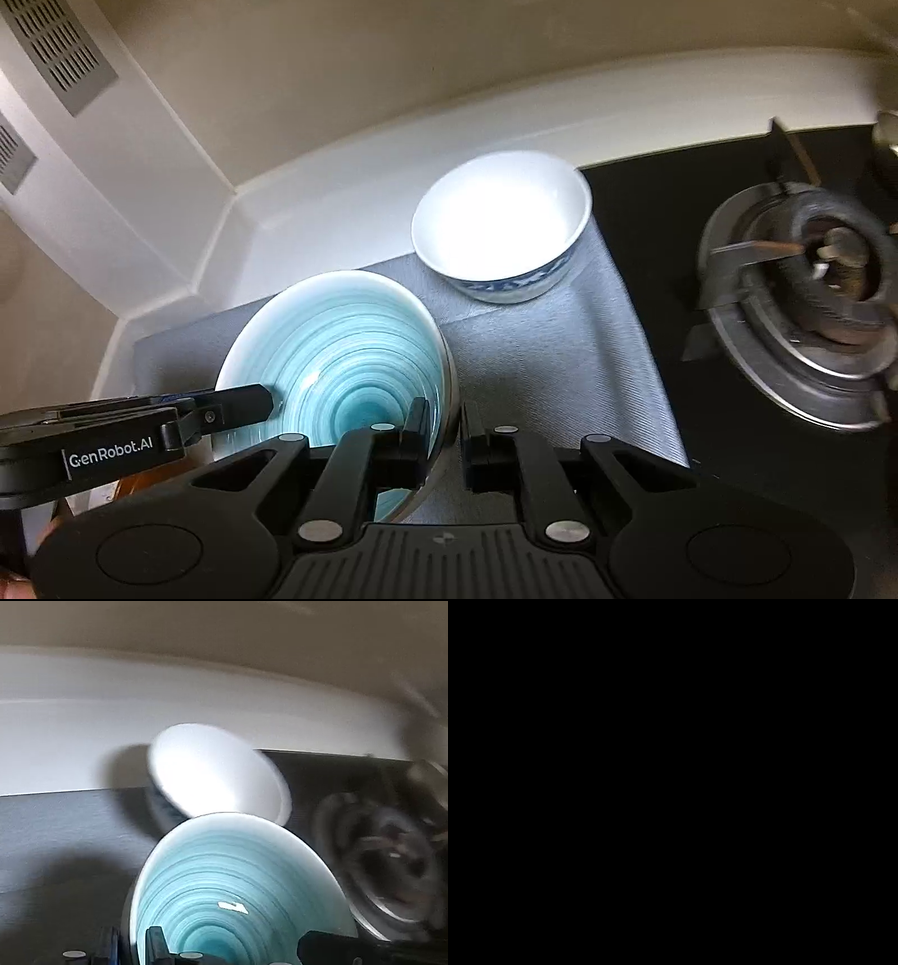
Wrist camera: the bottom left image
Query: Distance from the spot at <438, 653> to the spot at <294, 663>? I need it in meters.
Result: Approximately 0.338 m
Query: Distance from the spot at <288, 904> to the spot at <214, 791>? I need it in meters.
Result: Approximately 0.173 m
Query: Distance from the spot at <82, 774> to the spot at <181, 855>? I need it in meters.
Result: Approximately 0.195 m
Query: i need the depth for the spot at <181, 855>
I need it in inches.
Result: Approximately 7.2 in
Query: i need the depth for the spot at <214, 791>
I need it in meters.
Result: Approximately 0.366 m
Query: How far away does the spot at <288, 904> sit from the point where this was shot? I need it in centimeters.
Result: Approximately 20.8 cm
